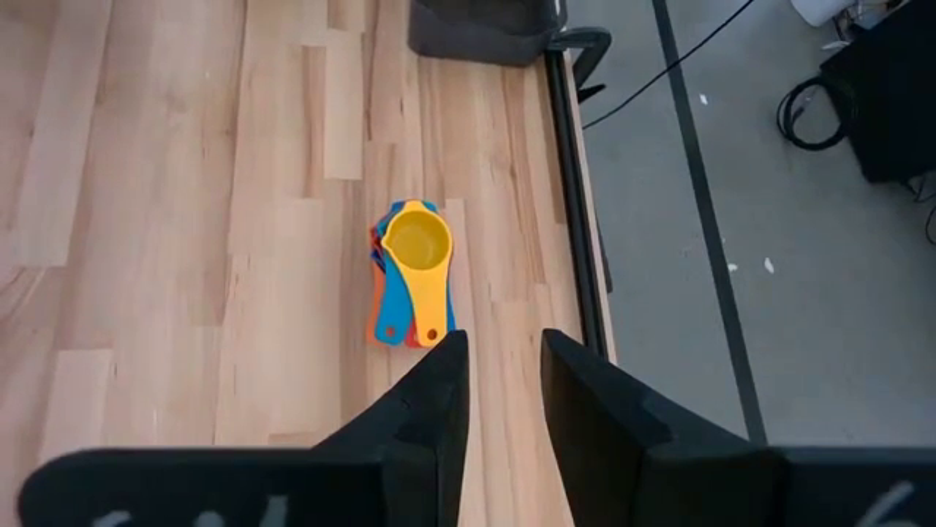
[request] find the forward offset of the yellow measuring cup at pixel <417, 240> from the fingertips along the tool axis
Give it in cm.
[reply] Around 35.7 cm to go.
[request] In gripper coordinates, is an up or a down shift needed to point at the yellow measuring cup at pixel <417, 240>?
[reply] It's down in the gripper's frame.
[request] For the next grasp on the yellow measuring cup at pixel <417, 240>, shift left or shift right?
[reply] Should be left.
